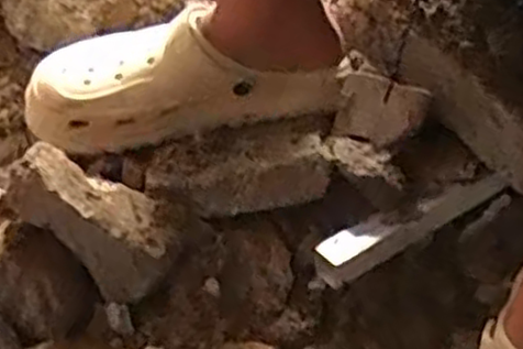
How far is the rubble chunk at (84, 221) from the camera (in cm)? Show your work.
Edges: (27, 149), (163, 277)
Real size ≈ 13.8 cm
Size in the image = √((163 - 27)² + (277 - 149)²) = 187 px
Focal length ≈ 770 px
Distance = focal length × real size / size in the image = 770 × 13.8 / 187 = 56.8 cm
